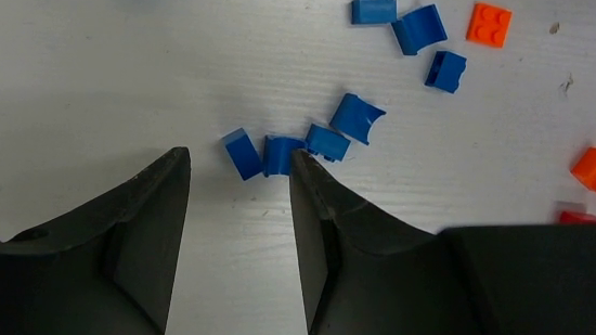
Input: Is the blue lego at (448,67) wider than a width of 0.9 inches? Return a boolean.
Output: false
Input: Would moving the blue lego at (448,67) left or right bring it to the horizontal centre of the image?
Output: left
